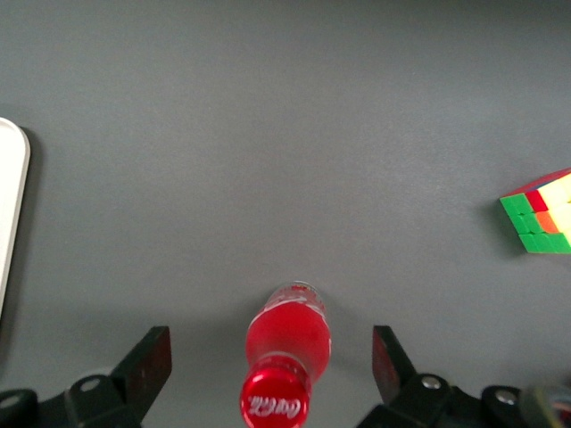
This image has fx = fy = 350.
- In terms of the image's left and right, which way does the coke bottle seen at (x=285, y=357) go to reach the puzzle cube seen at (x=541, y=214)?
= right
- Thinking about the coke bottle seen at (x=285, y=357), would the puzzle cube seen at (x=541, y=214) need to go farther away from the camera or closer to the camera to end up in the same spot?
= closer
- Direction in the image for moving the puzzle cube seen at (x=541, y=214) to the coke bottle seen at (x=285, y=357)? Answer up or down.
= down
